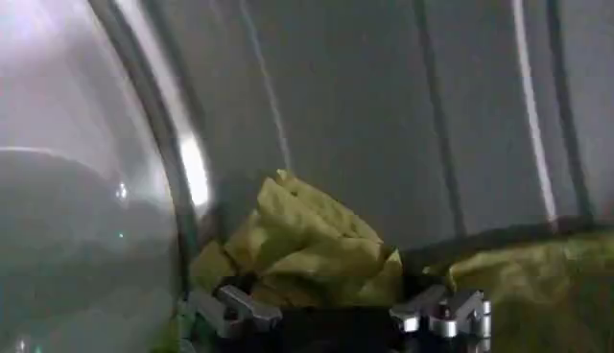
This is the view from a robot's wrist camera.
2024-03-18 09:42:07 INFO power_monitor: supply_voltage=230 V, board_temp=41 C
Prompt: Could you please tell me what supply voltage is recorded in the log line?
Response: The recorded supply voltage is 230 V.

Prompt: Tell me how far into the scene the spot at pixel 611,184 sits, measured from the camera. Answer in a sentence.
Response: Its depth is about 0.134 m.

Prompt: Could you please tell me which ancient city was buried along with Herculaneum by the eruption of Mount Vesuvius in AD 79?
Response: The ancient city of Pompeii was buried along with Herculaneum.

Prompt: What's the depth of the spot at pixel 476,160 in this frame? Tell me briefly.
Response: Roughly 0.149 m from the viewpoint.

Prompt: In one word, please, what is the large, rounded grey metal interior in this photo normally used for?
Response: Laundry

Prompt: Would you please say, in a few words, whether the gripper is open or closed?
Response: It looks open.

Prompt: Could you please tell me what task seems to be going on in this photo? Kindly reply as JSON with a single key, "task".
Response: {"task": "loading or unloading laundry"}

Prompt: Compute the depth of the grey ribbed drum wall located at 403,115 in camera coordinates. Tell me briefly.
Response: Estimated at 0.154 m.

